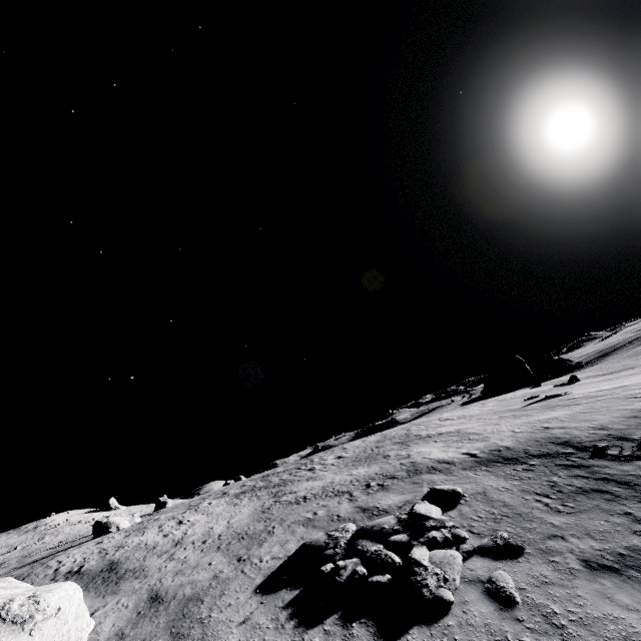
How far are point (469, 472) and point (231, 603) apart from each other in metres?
11.0

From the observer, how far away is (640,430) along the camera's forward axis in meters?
14.3

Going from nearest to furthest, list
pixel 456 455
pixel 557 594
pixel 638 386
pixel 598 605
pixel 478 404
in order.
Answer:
pixel 598 605, pixel 557 594, pixel 456 455, pixel 638 386, pixel 478 404

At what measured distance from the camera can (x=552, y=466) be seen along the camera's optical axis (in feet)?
43.1

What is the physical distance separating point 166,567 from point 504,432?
19.0 metres

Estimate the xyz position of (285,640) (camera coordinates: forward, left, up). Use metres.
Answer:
(7.23, 0.78, -7.22)

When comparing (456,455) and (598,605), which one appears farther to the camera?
(456,455)

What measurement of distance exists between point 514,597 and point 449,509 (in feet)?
14.5

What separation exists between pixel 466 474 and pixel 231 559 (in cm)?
1037

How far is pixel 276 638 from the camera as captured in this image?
7.34 m

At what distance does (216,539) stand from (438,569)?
11045 millimetres

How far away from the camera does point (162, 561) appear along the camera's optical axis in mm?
13531

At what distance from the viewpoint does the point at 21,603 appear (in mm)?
6859

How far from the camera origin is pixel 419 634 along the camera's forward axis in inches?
262

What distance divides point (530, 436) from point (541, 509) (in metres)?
8.46

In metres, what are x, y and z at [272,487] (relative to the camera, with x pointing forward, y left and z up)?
(23.39, 3.47, -12.17)

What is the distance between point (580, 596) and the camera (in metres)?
6.75

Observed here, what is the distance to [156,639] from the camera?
8.17 meters

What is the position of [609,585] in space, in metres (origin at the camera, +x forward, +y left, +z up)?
(6.88, -6.20, -5.69)

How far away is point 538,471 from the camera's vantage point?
12984 millimetres

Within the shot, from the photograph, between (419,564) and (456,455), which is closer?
(419,564)

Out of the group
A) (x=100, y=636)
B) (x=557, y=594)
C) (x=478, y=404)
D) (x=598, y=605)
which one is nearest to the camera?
(x=598, y=605)

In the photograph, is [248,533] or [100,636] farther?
[248,533]
